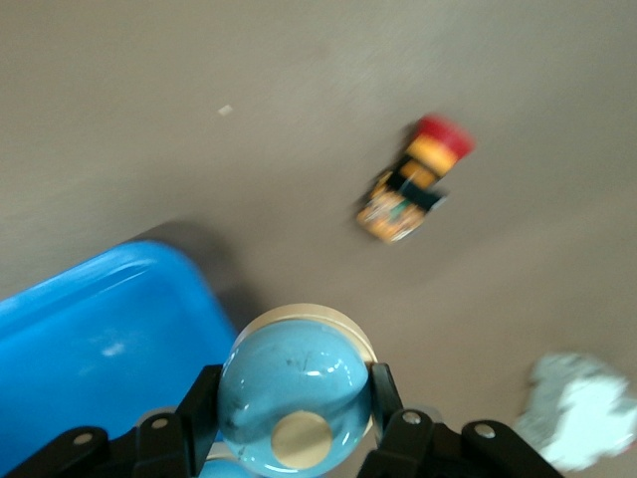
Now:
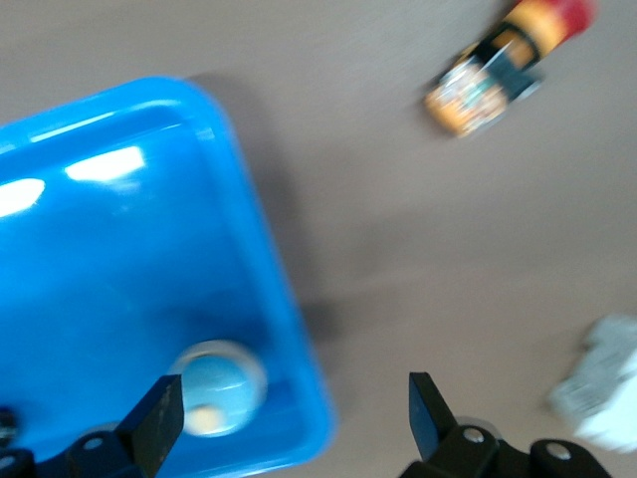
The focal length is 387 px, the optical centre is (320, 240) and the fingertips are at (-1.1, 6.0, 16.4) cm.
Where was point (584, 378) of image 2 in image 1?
[537, 412]
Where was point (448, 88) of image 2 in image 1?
[375, 210]
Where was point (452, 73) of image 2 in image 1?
[375, 198]
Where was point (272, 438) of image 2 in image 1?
out of view
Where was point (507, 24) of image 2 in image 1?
[409, 157]
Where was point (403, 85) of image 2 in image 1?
[336, 205]
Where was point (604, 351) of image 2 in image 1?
[547, 385]
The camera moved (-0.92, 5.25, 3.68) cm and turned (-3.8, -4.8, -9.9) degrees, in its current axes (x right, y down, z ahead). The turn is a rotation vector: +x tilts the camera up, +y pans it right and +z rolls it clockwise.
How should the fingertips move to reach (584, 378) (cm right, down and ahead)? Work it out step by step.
Match in image 1: (537, 412)
Lens distortion: small
Without the rotation = (537, 412) rotated by (3.8, 4.8, 9.9) degrees = (542, 427)
Disparity in y = 427 - 378 = 49 px
Pixels from centre = 427 - 240 = 187 px
Depth = (focal length * move down - pixels from centre * move ahead) / disparity = (387 * 5.25 - 187 * 3.68) / 49 = (2031.75 - 688.16) / 49 = 1343.59 / 49 = 27.4 cm
Right of the camera ~ 19.0 cm
Down from the camera ~ 9.9 cm
From the fingertips = (right, down, depth) - fingertips = (19.0, 9.9, 27.4) - (-1.1, 6.0, 16.4) = (20.1, 3.9, 11.0) cm
Would closing now pinch that exact spot? no
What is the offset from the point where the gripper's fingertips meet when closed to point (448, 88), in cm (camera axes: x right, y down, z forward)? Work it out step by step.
Match in image 1: (375, 210)
Lens distortion: small
Without the rotation = (375, 210) rotated by (3.8, 4.8, 9.9) degrees = (416, 196)
Disparity in y = 196 - 88 = 108 px
Pixels from centre = 196 - 240 = -44 px
Depth = (focal length * move down - pixels from centre * move ahead) / disparity = (387 * 5.25 - (-44) * 3.68) / 108 = (2031.75 - (-161.92)) / 108 = 2193.67 / 108 = 20.3 cm
Right of the camera ~ 6.8 cm
Down from the camera ~ -8.1 cm
From the fingertips = (right, down, depth) - fingertips = (6.8, -8.1, 20.3) - (-1.1, 6.0, 16.4) = (7.9, -14.1, 3.9) cm
Would closing now pinch that exact spot? no
